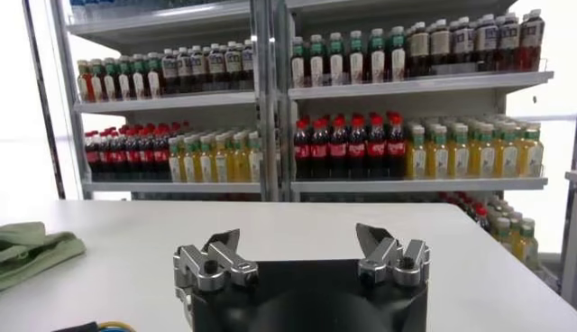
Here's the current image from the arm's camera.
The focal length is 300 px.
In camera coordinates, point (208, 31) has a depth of 135 cm.
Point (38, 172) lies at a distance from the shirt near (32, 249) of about 227 cm.
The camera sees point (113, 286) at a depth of 43 cm.
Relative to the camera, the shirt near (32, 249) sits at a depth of 50 cm.
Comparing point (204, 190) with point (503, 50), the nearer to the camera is point (503, 50).
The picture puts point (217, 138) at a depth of 122 cm.
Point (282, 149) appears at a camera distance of 115 cm.
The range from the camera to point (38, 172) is 223 cm.
